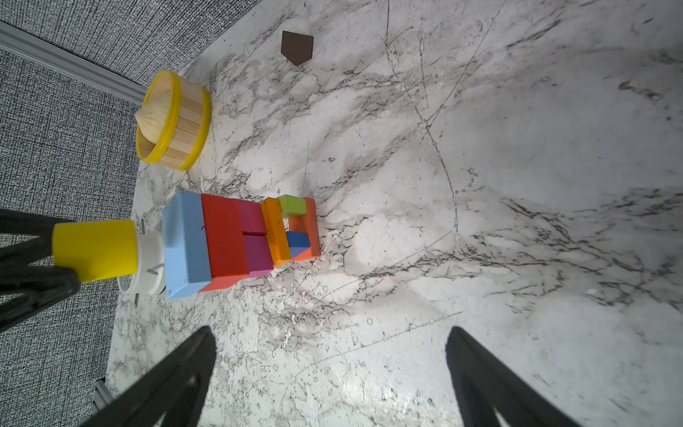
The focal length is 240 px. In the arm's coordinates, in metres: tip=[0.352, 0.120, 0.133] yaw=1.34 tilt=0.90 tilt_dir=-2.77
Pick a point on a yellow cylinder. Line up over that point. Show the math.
Yellow cylinder: pixel (96, 248)
Where the gripper would land: (416, 303)
Error right in the image ≈ -0.108 m
Error up in the image ≈ 0.036 m
Image right, in the arm's axes = (cos(yaw), sin(yaw)) = (cos(1.34), sin(1.34)) = (0.229, 0.973)
Image up, in the arm's axes = (-sin(yaw), cos(yaw)) = (-0.973, 0.229)
Move = error right × image right + error up × image up = -0.108 × (0.229, 0.973) + 0.036 × (-0.973, 0.229) = (-0.060, -0.097) m
New position = tip + move = (0.352, 0.120) + (-0.060, -0.097) = (0.292, 0.023) m
Distance to move = √((-0.060)² + (-0.097)²) = 0.114 m
Already lined up (within 0.02 m)? 0.114 ≥ 0.02, so no
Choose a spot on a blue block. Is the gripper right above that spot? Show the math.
Blue block: pixel (186, 248)
Where the gripper would land: (416, 303)
Error right in the image ≈ -0.096 m
Error up in the image ≈ 0.038 m
Image right, in the arm's axes = (cos(yaw), sin(yaw)) = (cos(1.34), sin(1.34)) = (0.229, 0.973)
Image up, in the arm's axes = (-sin(yaw), cos(yaw)) = (-0.973, 0.229)
Move = error right × image right + error up × image up = -0.096 × (0.229, 0.973) + 0.038 × (-0.973, 0.229) = (-0.059, -0.085) m
New position = tip + move = (0.352, 0.120) + (-0.059, -0.085) = (0.293, 0.035) m
Distance to move = √((-0.059)² + (-0.085)²) = 0.103 m
Lined up (within 0.02 m)? 0.103 ≥ 0.02, so no
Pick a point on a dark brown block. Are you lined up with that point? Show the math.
Dark brown block: pixel (297, 43)
Where the gripper would land: (416, 303)
Error right in the image ≈ -0.114 m
Error up in the image ≈ 0.281 m
Image right, in the arm's axes = (cos(yaw), sin(yaw)) = (cos(1.34), sin(1.34)) = (0.229, 0.973)
Image up, in the arm's axes = (-sin(yaw), cos(yaw)) = (-0.973, 0.229)
Move = error right × image right + error up × image up = -0.114 × (0.229, 0.973) + 0.281 × (-0.973, 0.229) = (-0.300, -0.047) m
New position = tip + move = (0.352, 0.120) + (-0.300, -0.047) = (0.052, 0.073) m
Distance to move = √((-0.300)² + (-0.047)²) = 0.304 m
Lined up (within 0.02 m)? 0.304 ≥ 0.02, so no
